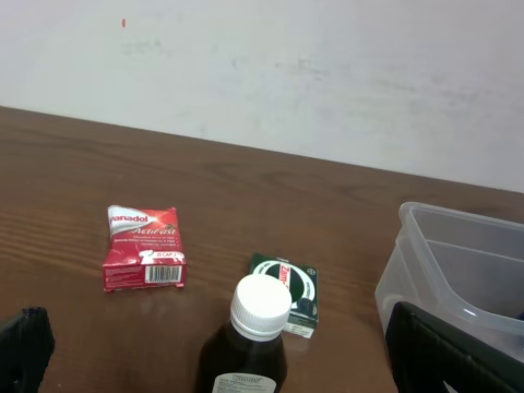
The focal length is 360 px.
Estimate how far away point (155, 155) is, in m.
0.545
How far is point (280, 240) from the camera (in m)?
0.406
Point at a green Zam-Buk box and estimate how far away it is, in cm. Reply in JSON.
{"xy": [297, 276], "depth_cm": 31.7}
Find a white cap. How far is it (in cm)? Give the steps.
Location: (260, 307)
Endpoints: (252, 340), (268, 276)
Size in pixels = √((268 - 252)² + (340 - 276)²) = 66 px
True size ≈ 3.3 cm
Distance = focal length · true size / size in pixels = 360 · 3.3 / 66 = 18.0 cm
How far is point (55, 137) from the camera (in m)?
0.554
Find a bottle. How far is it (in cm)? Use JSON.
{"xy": [243, 356], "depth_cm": 18.6}
